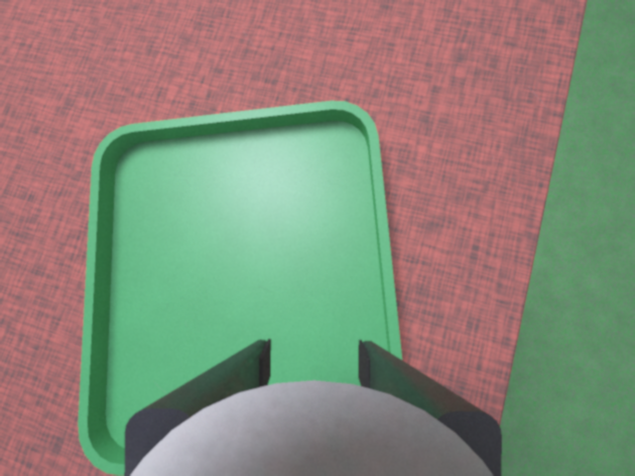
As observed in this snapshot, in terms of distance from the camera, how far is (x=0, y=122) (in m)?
0.28

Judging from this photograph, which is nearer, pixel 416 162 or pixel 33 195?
pixel 416 162

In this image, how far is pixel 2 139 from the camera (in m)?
0.27

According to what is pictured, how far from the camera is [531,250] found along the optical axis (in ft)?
0.72

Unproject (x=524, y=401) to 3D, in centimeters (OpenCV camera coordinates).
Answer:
(67.1, 53.0, 103.0)

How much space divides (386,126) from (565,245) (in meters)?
1.17

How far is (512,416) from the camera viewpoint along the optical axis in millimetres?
1025

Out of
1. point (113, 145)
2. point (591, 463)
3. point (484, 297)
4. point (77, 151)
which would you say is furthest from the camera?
point (591, 463)

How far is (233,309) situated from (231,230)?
0.192 feet

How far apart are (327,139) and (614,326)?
1.30 meters

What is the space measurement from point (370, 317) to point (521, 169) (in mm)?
153

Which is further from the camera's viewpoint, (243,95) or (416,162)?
(243,95)

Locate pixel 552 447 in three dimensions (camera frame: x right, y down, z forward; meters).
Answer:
(0.741, 0.662, 1.002)

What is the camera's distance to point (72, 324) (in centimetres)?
24.2

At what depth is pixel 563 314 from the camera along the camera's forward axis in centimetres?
106.0

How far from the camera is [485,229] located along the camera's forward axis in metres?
0.23

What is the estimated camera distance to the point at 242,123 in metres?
0.24
